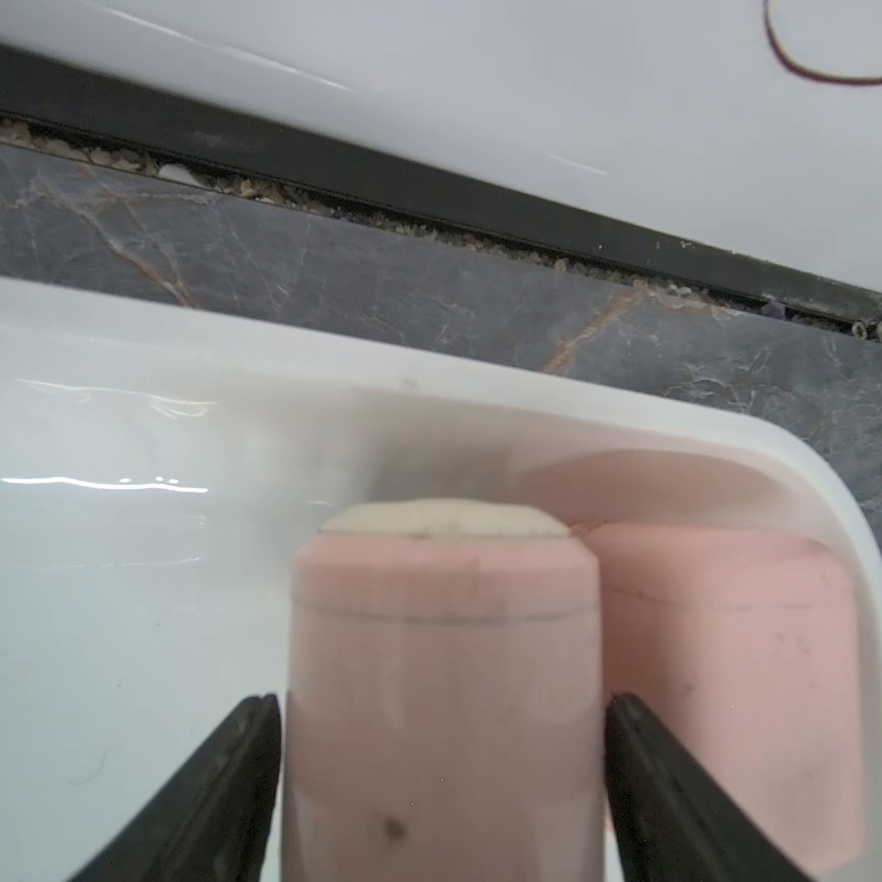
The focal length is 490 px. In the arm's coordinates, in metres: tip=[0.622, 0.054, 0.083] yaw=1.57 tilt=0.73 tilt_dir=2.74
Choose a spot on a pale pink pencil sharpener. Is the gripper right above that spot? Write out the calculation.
Pale pink pencil sharpener: pixel (442, 611)
Going straight down, the gripper lands at: (443, 720)
Gap right in the picture ≈ -0.009 m
Gap up in the picture ≈ 0.022 m
Picture right, in the arm's axes = (cos(yaw), sin(yaw)) = (cos(1.57), sin(1.57)) = (0.001, 1.000)
Picture up, in the arm's axes = (-sin(yaw), cos(yaw)) = (-1.000, 0.001)
Move = gap right × picture right + gap up × picture up = -0.009 × (0.001, 1.000) + 0.022 × (-1.000, 0.001) = (-0.022, -0.009) m
New position = tip + move = (0.622, 0.054) + (-0.022, -0.009) = (0.600, 0.045) m
Distance to move = √((-0.022)² + (-0.009)²) = 0.024 m
Lined up (within 0.02 m)? 0.024 ≥ 0.02, so no
